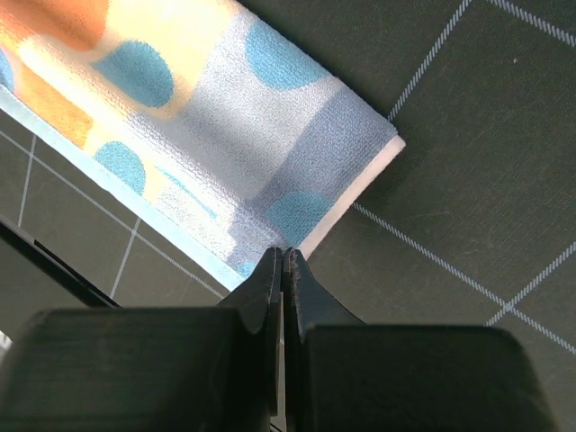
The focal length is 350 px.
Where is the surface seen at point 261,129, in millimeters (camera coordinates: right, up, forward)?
(-14, 43, 174)

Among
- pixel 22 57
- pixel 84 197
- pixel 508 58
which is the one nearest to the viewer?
pixel 508 58

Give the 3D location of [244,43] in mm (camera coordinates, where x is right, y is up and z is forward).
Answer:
(-22, 83, 169)

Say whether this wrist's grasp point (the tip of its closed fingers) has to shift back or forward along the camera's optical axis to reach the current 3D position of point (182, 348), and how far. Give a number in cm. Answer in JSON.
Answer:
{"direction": "back", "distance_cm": 11.7}

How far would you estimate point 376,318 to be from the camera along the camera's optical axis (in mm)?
207

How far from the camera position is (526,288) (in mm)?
173

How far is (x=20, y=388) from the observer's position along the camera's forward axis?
0.098ft

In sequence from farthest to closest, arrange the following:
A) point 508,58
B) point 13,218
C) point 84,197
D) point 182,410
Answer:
point 13,218 → point 84,197 → point 508,58 → point 182,410

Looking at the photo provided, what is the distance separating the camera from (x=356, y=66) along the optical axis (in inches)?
6.73

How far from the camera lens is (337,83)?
0.167 metres

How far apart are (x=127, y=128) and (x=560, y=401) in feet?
0.854

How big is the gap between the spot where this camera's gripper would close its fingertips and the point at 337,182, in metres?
0.046

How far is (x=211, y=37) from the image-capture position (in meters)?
0.172

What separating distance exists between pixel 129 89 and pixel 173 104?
23 mm

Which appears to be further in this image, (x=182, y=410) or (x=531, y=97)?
(x=531, y=97)

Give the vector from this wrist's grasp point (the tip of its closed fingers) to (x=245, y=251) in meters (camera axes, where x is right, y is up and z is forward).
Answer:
(-0.018, 0.001, 0.014)

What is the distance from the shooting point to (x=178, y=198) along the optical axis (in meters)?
0.177

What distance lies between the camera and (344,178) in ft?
0.548

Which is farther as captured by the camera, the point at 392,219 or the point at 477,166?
the point at 392,219

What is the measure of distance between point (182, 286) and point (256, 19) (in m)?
0.179

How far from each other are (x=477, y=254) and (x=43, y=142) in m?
0.299

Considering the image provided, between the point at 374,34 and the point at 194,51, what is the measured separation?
0.088 meters

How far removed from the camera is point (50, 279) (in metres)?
0.304

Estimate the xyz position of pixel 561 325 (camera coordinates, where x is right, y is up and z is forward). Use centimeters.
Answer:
(13.5, -5.4, 17.3)

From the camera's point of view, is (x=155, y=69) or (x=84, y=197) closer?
(x=155, y=69)

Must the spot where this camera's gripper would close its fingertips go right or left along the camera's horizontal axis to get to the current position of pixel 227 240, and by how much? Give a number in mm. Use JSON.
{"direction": "left", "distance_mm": 27}
